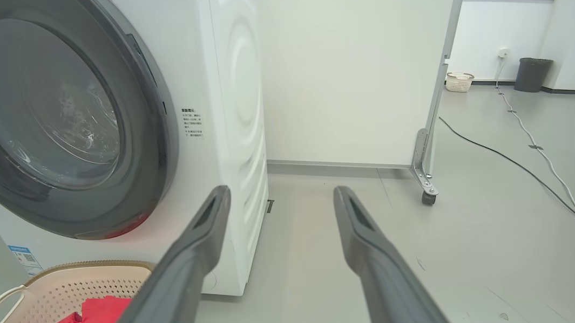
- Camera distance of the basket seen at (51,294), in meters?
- 0.473 m from the camera.
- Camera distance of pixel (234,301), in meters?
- 0.571 m from the camera.
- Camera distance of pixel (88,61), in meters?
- 0.351 m from the camera.
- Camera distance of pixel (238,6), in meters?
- 0.492 m from the camera.
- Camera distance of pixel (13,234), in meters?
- 0.531 m from the camera.
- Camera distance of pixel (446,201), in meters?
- 0.892 m from the camera.
